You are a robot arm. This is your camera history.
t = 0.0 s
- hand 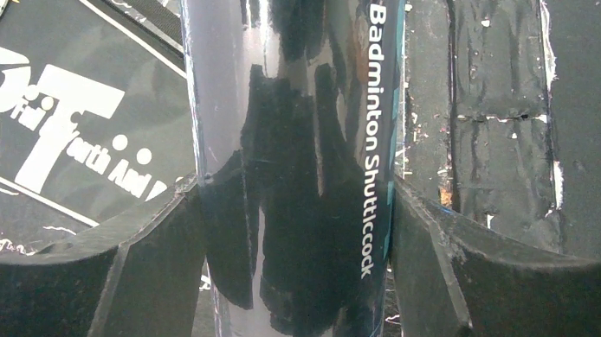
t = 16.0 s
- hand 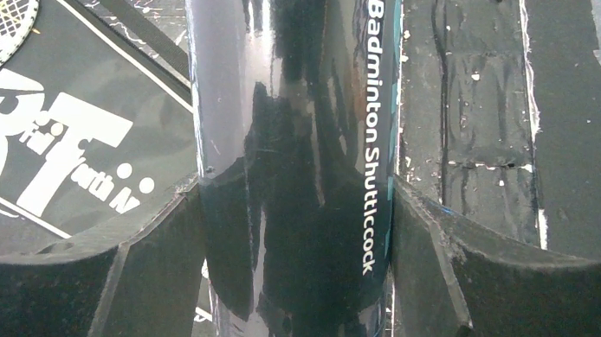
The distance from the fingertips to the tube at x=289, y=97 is 2.5 inches.
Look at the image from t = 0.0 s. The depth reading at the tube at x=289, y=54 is 3.5 inches.
